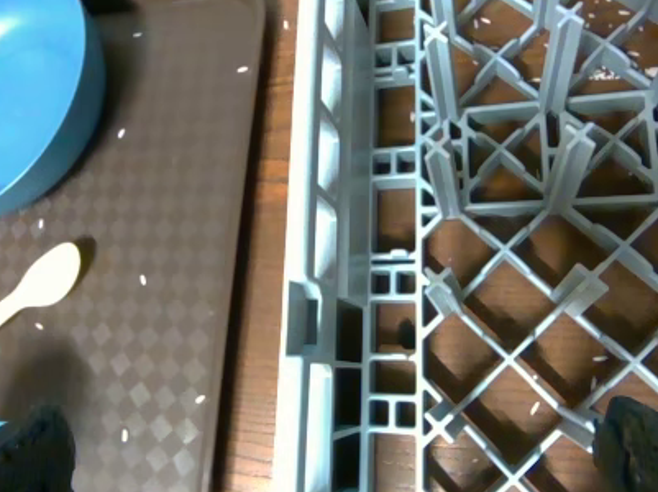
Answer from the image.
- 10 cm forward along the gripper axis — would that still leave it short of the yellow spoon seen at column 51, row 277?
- yes
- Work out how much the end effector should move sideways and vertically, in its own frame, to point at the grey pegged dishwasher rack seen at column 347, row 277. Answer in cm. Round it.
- It's 1 cm to the right and 5 cm down in the gripper's frame.
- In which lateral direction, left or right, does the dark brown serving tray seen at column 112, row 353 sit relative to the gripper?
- That's left.
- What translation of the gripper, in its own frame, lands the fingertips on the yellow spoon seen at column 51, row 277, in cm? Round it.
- Measured from the fingertips in the tool frame, the yellow spoon seen at column 51, row 277 lies 19 cm to the left, 9 cm down and 25 cm forward.
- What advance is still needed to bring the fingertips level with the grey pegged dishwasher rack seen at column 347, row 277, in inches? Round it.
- Approx. 6 in.
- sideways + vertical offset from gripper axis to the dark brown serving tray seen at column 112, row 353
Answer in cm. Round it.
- The alignment correction needed for the dark brown serving tray seen at column 112, row 353 in the gripper's frame is 14 cm to the left and 13 cm down.
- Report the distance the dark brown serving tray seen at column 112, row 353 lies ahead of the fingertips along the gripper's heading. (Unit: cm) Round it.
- Estimated 21 cm.
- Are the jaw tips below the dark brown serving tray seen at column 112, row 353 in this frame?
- Yes.
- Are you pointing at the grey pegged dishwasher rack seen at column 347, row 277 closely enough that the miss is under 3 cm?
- no
